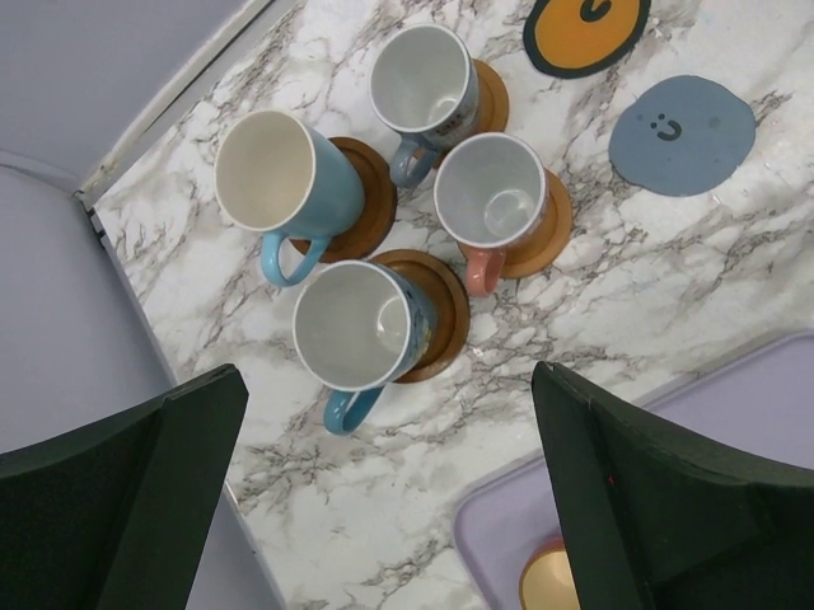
### If the blue patterned cup at pixel <425, 95> slid steadily leftward across the picture while the light blue cup at pixel <286, 184> stayed put, would their side-to-side gap shrink at first?
Yes.

### A person facing toward the camera: which side of the blue patterned cup at pixel <425, 95> is the light blue cup at pixel <286, 184> on for them, left or right?
Right.

